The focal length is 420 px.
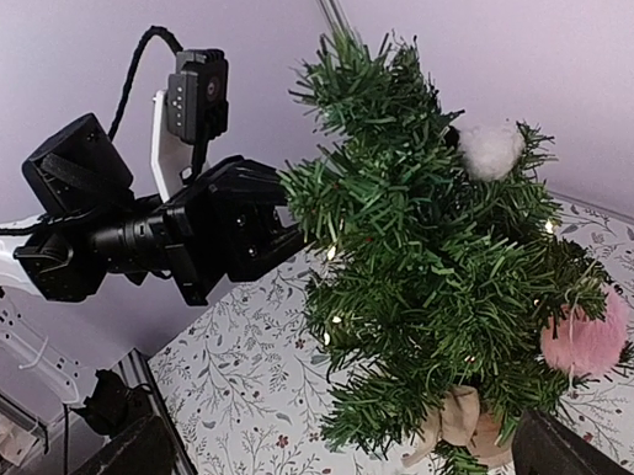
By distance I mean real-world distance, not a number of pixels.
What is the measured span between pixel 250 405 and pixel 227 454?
0.275 ft

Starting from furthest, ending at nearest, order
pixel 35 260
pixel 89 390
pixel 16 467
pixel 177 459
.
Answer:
1. pixel 16 467
2. pixel 177 459
3. pixel 89 390
4. pixel 35 260

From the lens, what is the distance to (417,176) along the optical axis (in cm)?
19.2

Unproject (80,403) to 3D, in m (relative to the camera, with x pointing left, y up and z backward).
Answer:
(0.333, -0.232, -0.497)

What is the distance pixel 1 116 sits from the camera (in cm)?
53.7

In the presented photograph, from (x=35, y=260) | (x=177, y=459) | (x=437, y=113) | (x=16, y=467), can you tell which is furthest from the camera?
(x=16, y=467)

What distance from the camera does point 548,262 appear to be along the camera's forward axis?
0.19 metres

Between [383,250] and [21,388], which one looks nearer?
[383,250]

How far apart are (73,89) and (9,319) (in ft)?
1.26

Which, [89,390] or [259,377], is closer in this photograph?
[89,390]

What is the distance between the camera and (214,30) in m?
0.69

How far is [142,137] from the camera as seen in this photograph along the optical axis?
2.253 ft

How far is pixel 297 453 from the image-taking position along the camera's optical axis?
1.632 ft

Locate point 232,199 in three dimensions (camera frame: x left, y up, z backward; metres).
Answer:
(0.049, 0.021, -0.238)

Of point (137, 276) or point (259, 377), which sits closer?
point (137, 276)

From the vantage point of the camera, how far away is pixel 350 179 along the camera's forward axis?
0.623ft

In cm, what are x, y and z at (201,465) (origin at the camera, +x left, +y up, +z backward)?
(17.1, -33.1, -53.5)

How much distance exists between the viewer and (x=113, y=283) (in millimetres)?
749

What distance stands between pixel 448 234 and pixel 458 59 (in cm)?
55.1

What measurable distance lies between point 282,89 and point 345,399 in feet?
2.23

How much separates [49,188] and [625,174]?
696 mm

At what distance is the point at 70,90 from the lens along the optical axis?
1.934 feet

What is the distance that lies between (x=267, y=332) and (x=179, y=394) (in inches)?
7.54
